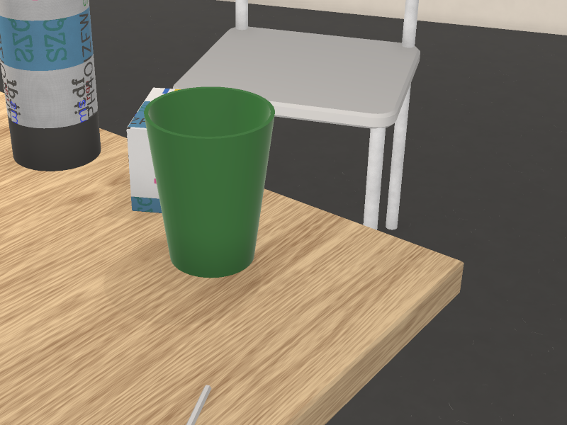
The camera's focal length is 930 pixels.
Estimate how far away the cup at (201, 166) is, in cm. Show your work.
Actual size: about 13.3 cm
Edge pixels: (186, 272), (213, 87)
Apparent size = sqrt((213 - 186)^2 + (272 - 87)^2) = 187 px
Distance = focal length * actual size / apparent size = 930 * 13.3 / 187 = 66.1 cm
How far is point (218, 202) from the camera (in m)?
0.617
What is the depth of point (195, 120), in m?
0.667
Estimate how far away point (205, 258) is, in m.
0.644
